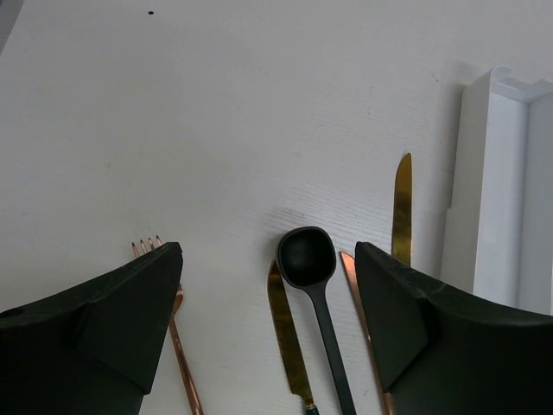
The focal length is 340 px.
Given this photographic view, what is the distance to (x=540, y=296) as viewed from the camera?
31.0 cm

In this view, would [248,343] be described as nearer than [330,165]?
Yes

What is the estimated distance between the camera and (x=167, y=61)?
0.945ft

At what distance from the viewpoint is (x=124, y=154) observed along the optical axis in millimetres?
269

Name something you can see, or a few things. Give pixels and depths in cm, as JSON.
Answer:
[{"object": "black spoon", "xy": [307, 256], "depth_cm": 26.8}]

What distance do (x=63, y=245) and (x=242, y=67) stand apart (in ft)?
0.678

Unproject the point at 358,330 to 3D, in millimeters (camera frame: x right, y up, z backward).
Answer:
(66, -99, -283)

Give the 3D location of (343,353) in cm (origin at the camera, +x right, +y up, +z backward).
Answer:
(5.3, -11.6, -27.7)

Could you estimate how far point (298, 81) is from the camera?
30.8 centimetres

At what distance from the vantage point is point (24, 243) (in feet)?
0.807

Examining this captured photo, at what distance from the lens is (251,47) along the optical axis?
0.305 m

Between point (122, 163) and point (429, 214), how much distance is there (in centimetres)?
27.0

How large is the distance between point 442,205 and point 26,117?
1.185 ft

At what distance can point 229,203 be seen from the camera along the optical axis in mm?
279

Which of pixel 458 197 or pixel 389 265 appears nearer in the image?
pixel 389 265

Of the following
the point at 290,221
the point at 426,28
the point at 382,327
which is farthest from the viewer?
the point at 426,28

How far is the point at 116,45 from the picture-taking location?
11.10 inches

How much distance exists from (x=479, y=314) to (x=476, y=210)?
0.805ft
